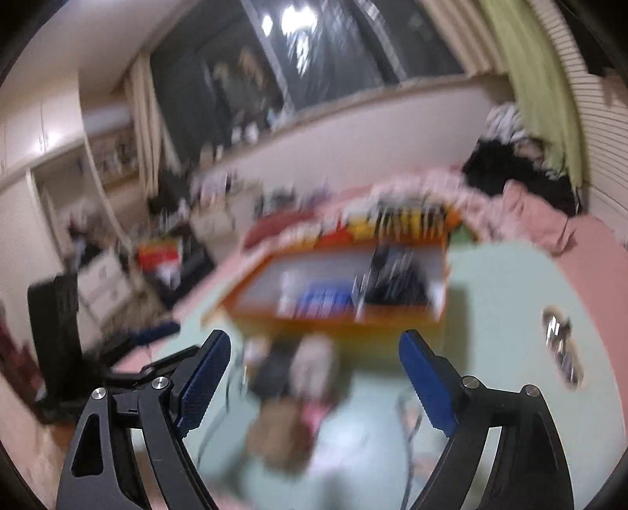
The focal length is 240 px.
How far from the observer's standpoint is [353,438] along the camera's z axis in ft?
0.485

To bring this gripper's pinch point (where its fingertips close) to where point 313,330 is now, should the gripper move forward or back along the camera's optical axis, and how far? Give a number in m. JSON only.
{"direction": "forward", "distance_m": 0.078}

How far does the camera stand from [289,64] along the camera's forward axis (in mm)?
1222

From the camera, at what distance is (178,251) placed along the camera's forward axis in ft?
5.313

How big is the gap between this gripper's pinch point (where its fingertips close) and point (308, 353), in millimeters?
71

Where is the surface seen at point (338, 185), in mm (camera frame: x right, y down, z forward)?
(181, -542, 1520)

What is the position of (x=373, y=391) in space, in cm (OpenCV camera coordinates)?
(5.3, 10.6, 18.0)

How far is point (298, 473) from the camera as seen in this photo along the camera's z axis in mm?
132

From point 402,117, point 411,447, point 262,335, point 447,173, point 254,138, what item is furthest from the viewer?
point 254,138

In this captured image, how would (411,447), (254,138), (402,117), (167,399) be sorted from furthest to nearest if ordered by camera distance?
(254,138) → (402,117) → (411,447) → (167,399)

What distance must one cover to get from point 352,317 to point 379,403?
7.8cm

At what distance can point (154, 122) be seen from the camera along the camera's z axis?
1633mm

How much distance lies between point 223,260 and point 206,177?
0.801 metres

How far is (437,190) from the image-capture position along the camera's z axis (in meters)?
0.723

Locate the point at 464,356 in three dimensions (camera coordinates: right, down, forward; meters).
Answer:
(0.136, 0.079, 0.171)

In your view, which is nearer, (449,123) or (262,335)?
(262,335)

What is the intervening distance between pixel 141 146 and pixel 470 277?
8.819 feet

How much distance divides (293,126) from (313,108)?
0.189m

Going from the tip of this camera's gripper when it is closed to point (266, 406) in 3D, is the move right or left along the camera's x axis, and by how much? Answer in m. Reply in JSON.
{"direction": "left", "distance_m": 0.038}

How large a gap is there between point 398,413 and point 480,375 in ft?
0.252

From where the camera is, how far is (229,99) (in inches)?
59.65

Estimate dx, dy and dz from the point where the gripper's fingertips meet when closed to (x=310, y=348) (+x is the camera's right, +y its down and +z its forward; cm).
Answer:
(-0.2, 3.2, 6.6)

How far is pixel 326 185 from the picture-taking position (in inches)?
60.63

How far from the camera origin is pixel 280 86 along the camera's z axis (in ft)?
4.412

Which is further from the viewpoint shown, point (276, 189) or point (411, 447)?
point (276, 189)

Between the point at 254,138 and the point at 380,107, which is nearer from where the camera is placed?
the point at 380,107

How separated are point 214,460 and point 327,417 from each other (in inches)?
4.58
